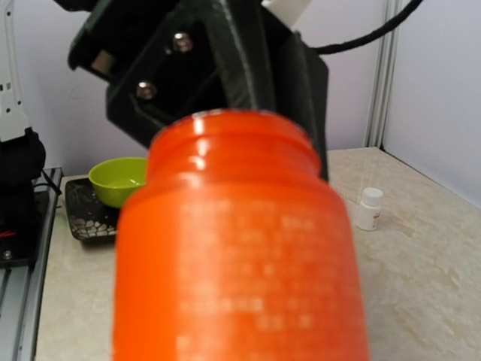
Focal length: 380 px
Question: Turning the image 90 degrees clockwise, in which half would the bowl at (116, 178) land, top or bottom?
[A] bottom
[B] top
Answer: B

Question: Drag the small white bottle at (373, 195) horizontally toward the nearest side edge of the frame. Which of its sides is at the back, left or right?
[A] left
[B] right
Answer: A

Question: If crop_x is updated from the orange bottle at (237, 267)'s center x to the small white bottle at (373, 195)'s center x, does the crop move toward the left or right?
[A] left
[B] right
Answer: B

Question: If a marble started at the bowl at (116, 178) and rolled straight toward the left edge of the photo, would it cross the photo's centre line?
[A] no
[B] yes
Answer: A

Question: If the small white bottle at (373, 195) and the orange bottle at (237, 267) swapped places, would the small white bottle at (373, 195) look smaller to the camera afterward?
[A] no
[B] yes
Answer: A

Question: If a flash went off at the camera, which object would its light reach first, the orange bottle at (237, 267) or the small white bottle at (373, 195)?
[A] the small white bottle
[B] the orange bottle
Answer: B

